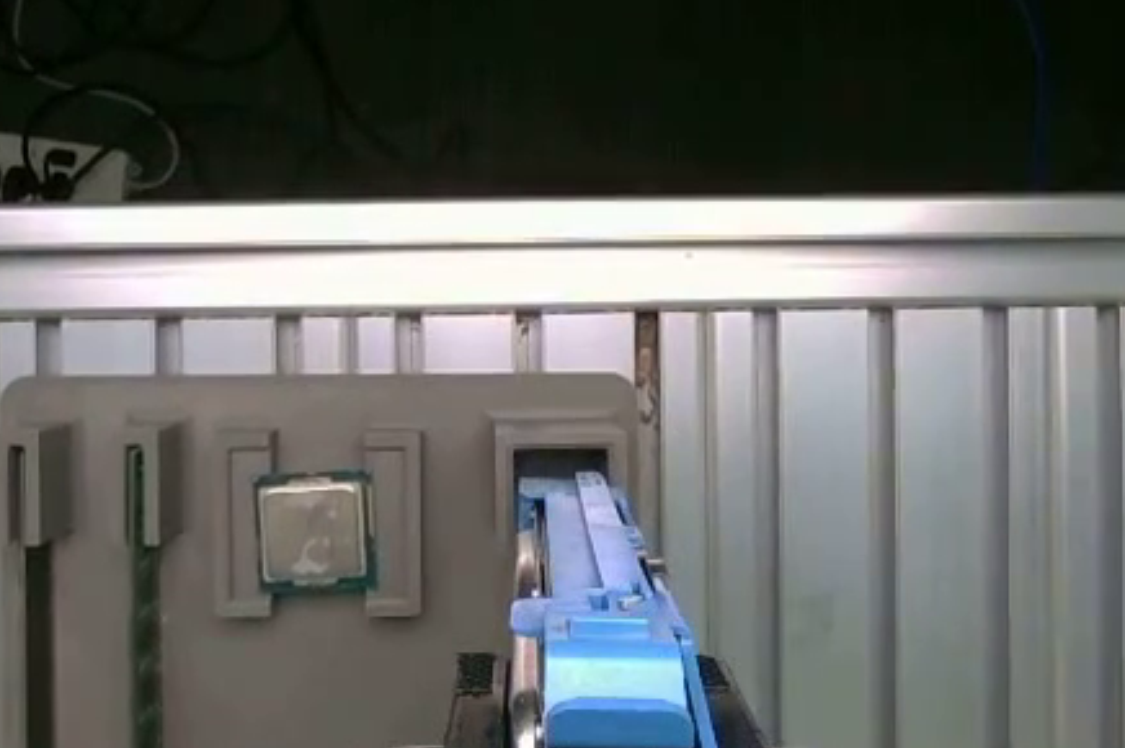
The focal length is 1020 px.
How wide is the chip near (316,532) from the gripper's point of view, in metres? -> 0.036 m.
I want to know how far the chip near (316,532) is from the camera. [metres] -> 0.316 m.
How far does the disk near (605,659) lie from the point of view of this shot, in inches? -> 5.0 in.
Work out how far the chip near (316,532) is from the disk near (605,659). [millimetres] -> 205 mm.
